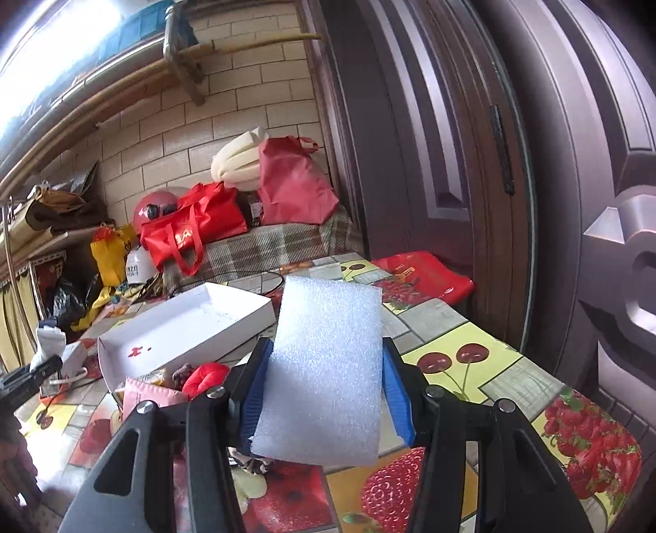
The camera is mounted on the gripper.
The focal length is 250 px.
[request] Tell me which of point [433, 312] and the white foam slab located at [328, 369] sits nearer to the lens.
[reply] The white foam slab located at [328, 369]
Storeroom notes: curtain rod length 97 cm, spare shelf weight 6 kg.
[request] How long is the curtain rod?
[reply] 97 cm
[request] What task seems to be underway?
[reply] The gripper seems to be moving a piece of white foam, perhaps to or from the open box.
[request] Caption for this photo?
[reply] A gripper holds a piece of white foam above a cluttered table with a fruit-patterned cover.
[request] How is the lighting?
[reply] Daylight, overexposed at top left
